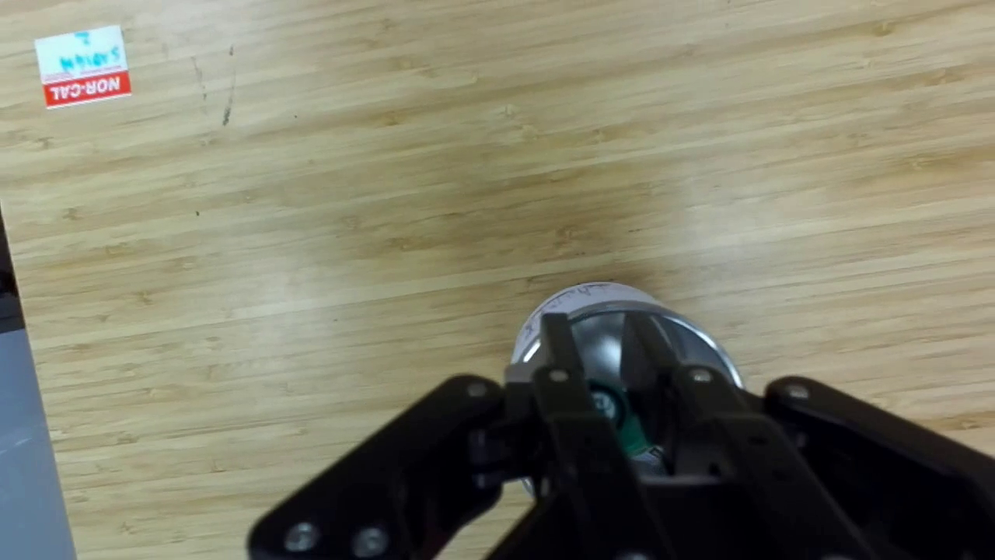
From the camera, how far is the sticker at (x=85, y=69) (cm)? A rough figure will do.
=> 30
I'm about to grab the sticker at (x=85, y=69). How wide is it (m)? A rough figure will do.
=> 0.05
